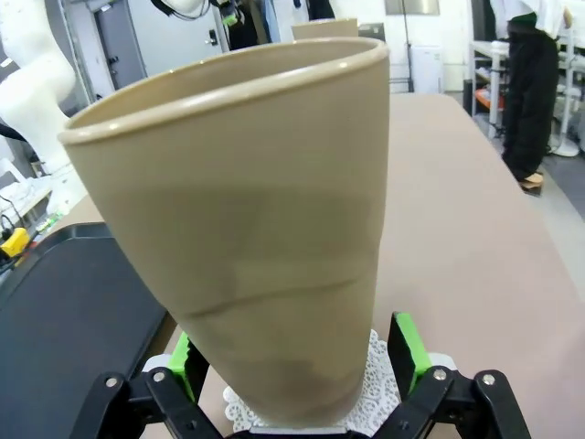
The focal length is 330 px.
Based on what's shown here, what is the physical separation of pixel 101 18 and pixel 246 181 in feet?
16.792

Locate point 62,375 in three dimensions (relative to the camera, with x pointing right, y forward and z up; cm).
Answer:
(-16.8, 17.9, -10.5)

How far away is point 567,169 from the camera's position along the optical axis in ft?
5.648

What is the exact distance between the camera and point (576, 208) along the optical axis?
1.407 metres

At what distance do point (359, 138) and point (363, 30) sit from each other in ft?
12.278

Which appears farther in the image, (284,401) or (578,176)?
(578,176)

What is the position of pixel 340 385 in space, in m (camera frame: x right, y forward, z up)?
(0.015, 0.107, -0.055)

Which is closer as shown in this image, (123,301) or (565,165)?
(123,301)

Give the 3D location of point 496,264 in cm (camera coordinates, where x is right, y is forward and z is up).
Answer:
(14.0, 20.4, -2.5)

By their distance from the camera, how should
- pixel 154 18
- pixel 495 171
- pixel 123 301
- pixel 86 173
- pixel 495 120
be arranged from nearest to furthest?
pixel 86 173
pixel 123 301
pixel 495 171
pixel 495 120
pixel 154 18

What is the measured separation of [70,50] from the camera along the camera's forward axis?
2.364 meters

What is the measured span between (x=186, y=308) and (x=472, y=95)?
125.64 inches

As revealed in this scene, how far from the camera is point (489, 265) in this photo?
0.205 m

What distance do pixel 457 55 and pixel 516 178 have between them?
2.180 metres

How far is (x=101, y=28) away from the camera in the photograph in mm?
3430

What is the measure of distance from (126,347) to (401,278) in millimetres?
193

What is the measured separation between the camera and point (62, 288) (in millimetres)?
261

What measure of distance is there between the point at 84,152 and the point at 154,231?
2.5cm

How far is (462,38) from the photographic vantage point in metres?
2.923

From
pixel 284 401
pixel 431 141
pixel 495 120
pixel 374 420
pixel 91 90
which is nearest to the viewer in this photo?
pixel 284 401

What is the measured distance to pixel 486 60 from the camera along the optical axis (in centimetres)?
234.5

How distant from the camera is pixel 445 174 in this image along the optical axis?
1.024 feet

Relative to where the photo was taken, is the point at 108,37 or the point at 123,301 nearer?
the point at 123,301
